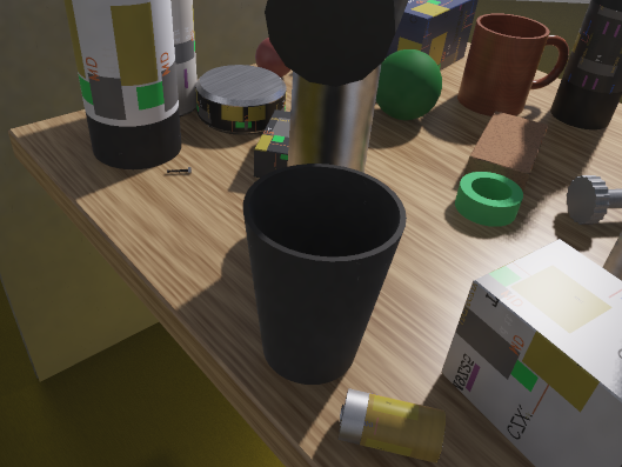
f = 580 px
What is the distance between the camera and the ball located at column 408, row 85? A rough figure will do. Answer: 0.54 m
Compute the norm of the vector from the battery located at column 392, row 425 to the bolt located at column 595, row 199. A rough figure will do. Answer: 0.27 m
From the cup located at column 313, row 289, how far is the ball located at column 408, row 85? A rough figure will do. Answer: 0.33 m
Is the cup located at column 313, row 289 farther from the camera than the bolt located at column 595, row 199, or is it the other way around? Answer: The bolt
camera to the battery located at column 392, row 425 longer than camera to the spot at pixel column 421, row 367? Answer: No
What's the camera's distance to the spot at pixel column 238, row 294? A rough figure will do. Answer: 0.38 m
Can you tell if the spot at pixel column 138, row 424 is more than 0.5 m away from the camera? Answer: Yes
